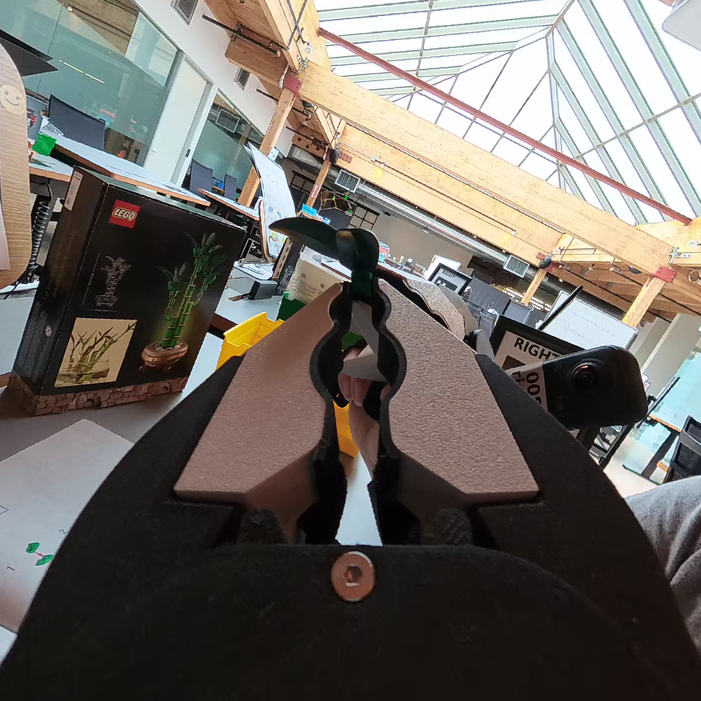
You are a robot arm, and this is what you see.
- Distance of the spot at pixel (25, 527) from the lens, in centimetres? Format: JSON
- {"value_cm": 31.8}
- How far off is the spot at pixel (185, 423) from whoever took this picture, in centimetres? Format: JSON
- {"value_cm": 8.1}
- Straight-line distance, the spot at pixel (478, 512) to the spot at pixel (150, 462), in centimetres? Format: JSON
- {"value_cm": 6.0}
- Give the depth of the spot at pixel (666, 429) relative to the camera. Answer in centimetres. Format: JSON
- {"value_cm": 467.8}
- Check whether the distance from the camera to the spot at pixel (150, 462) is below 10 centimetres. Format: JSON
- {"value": true}
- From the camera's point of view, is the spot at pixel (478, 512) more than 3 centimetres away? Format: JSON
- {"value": true}
